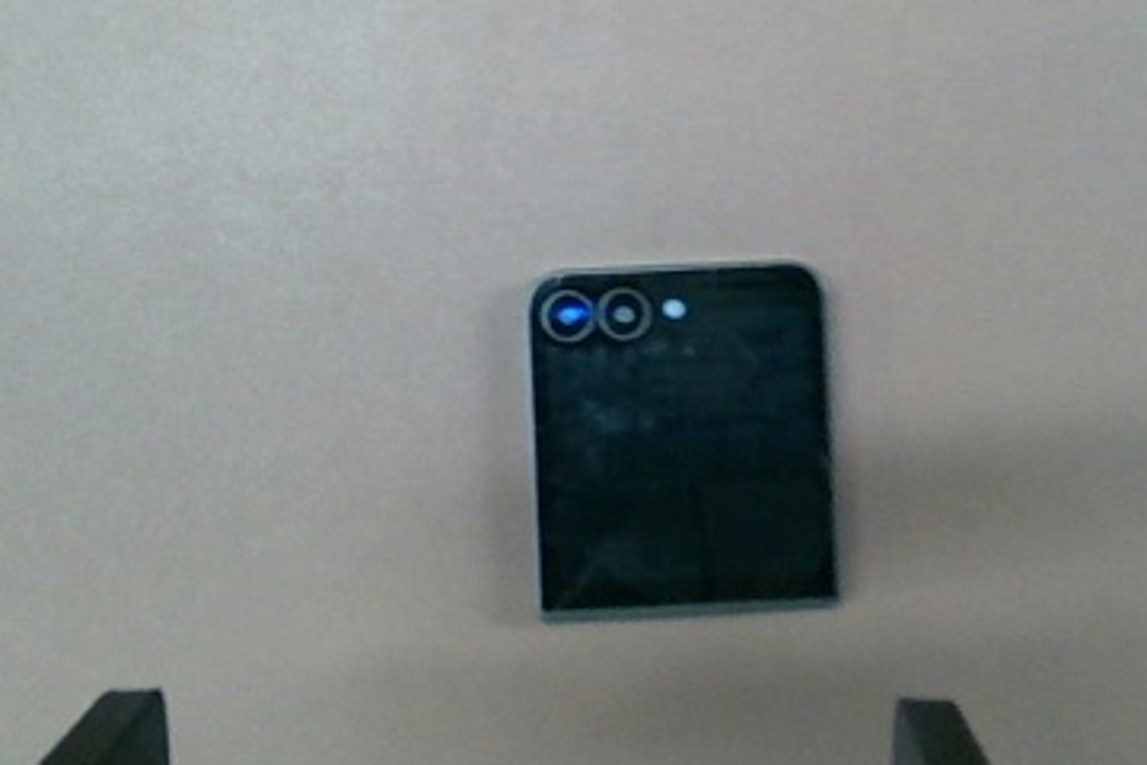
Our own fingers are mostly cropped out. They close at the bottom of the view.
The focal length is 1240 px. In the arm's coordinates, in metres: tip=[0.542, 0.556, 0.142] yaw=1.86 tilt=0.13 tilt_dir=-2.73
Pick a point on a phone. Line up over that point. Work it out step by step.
Phone: pixel (673, 374)
Where the gripper would land: (582, 538)
Gap right in the image ≈ 0.022 m
Gap up in the image ≈ 0.039 m
Image right, in the arm's axes = (cos(yaw), sin(yaw)) = (cos(1.86), sin(1.86)) = (-0.285, 0.958)
Image up, in the arm's axes = (-sin(yaw), cos(yaw)) = (-0.958, -0.285)
Move = gap right · image right + gap up · image up = 0.022 · (-0.285, 0.958) + 0.039 · (-0.958, -0.285) = (-0.044, 0.010) m
Target = tip + move = (0.542, 0.556) + (-0.044, 0.010) = (0.498, 0.566) m
Distance to move = √((-0.044)² + 0.010²) = 0.045 m
Lined up before moving (within 0.02 m)? 0.045 ≥ 0.02, so no
